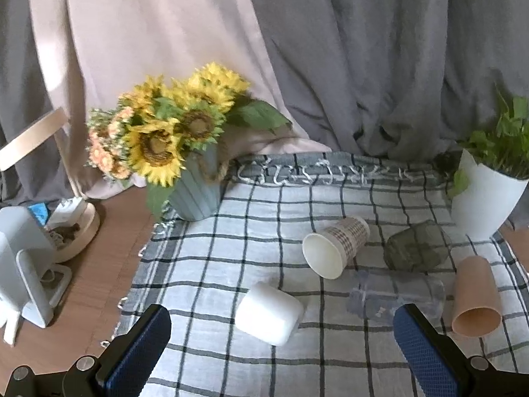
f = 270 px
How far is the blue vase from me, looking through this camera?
approx. 0.452 meters
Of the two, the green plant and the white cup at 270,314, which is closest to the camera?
the white cup
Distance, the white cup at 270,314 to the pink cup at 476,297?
approx. 0.266 meters
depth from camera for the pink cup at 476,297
approx. 0.277 meters
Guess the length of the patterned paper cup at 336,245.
approx. 0.103 meters
